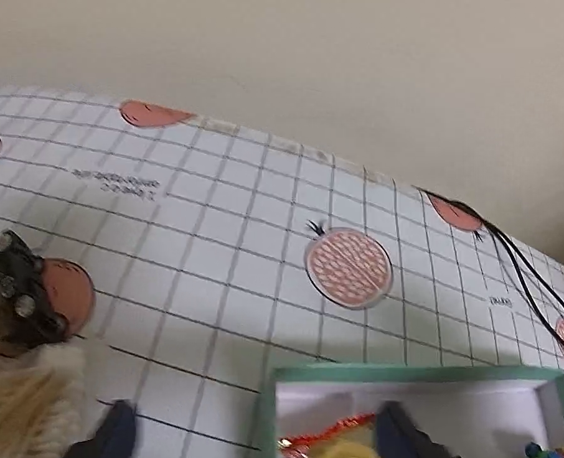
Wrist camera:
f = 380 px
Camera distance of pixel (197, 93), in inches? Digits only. 13.5
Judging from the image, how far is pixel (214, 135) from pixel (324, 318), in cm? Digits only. 18.0
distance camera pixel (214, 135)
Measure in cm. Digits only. 31.2
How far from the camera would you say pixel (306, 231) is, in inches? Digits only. 10.4
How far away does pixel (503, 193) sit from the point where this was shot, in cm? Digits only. 38.1
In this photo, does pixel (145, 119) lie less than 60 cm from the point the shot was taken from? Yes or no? yes
